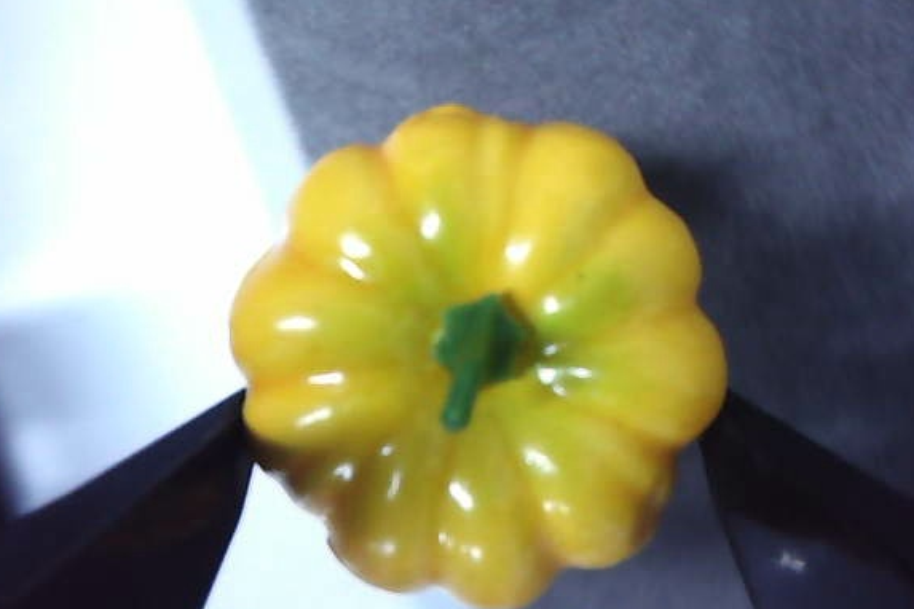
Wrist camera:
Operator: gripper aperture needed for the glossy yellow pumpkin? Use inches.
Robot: Roughly 2.6 in
